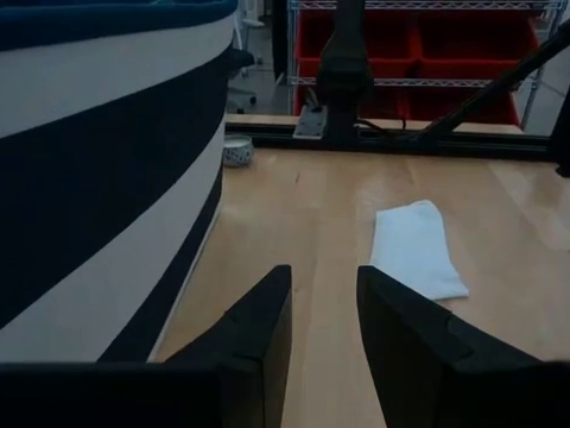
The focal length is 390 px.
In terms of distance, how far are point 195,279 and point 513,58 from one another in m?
1.944

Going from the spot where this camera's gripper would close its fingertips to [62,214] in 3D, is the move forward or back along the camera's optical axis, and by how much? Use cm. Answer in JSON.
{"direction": "forward", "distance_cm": 3.7}

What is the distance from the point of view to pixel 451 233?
448 millimetres

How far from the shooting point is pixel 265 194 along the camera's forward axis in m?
0.536

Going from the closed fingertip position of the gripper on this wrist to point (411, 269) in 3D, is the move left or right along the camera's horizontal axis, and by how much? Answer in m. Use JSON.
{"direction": "right", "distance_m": 0.118}

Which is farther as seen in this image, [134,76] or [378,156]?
[378,156]

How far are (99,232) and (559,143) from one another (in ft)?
2.242

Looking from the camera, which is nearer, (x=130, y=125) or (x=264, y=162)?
(x=130, y=125)

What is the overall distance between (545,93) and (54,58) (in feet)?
7.980

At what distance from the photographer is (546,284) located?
1.229 feet

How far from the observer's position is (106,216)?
0.581 ft

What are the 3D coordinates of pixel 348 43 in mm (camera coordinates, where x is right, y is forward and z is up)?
(96, 579, 257)

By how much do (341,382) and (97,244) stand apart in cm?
20.5

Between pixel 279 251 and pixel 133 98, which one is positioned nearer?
pixel 133 98

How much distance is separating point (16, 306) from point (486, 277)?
0.390m

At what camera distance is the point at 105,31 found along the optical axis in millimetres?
140

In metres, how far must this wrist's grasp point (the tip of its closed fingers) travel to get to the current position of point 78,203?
0.107

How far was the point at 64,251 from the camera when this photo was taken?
0.153m

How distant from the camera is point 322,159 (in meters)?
0.629

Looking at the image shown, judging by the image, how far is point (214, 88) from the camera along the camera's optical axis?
0.282 meters

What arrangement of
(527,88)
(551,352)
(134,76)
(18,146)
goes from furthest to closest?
(527,88), (551,352), (134,76), (18,146)

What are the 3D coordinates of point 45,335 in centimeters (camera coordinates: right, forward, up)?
(-9.6, 15.5, -4.9)

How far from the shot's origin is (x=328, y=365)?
30.2 cm

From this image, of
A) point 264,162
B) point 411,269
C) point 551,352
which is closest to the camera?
point 551,352

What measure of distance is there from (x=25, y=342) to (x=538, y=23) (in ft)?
7.345

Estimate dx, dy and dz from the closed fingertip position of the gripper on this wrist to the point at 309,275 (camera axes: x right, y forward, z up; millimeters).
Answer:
(13, 282, -42)

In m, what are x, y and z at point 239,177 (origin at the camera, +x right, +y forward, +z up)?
(-0.068, 0.579, 0.054)
